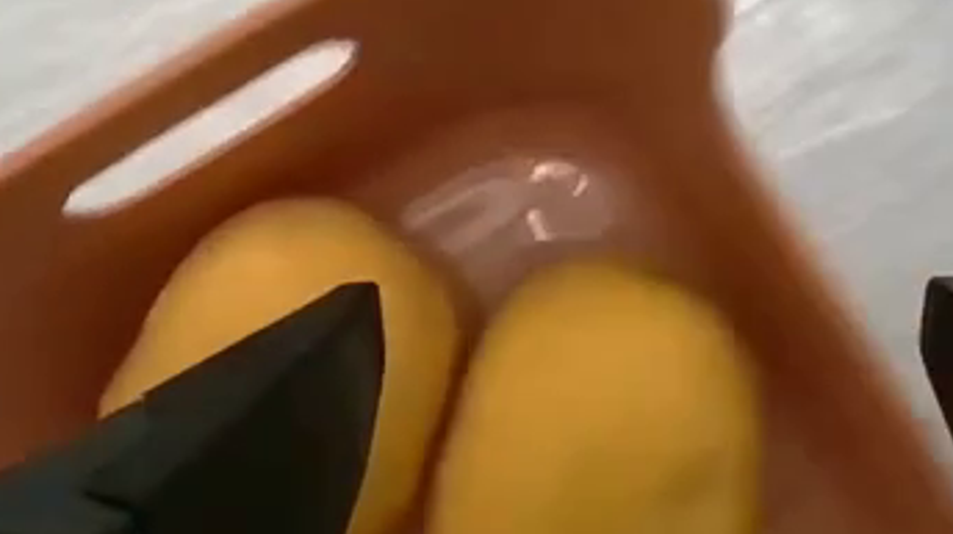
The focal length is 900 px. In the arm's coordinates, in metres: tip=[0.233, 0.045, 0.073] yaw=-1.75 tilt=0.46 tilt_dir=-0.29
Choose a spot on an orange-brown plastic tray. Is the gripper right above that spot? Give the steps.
Orange-brown plastic tray: pixel (530, 12)
Going straight down, the gripper lands at: (621, 316)
Error right in the picture: about -0.013 m
Error up in the picture: about 0.046 m
Picture right, in the arm's axes = (cos(yaw), sin(yaw)) = (cos(-1.75), sin(-1.75)) = (-0.178, -0.984)
Picture up, in the arm's axes = (-sin(yaw), cos(yaw)) = (0.984, -0.178)
Move = error right * picture right + error up * picture up = -0.013 * (-0.178, -0.984) + 0.046 * (0.984, -0.178) = (0.048, 0.005) m
Target = tip + move = (0.233, 0.045) + (0.048, 0.005) = (0.281, 0.050) m
Distance to move = sqrt(0.048^2 + 0.005^2) = 0.048 m
Lined up (within 0.02 m)? 0.048 >= 0.02, so no
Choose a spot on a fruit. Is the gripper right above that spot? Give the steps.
Fruit: pixel (597, 480)
Going straight down, the gripper lands at: (621, 316)
Error right in the picture: about -0.004 m
Error up in the picture: about -0.024 m
Picture right, in the arm's axes = (cos(yaw), sin(yaw)) = (cos(-1.75), sin(-1.75)) = (-0.178, -0.984)
Picture up, in the arm's axes = (-sin(yaw), cos(yaw)) = (0.984, -0.178)
Move = error right * picture right + error up * picture up = -0.004 * (-0.178, -0.984) + (-0.024) * (0.984, -0.178) = (-0.023, 0.008) m
Target = tip + move = (0.233, 0.045) + (-0.023, 0.008) = (0.210, 0.053) m
Distance to move = sqrt((-0.023)^2 + 0.008^2) = 0.024 m
Lined up (within 0.02 m)? 0.024 >= 0.02, so no
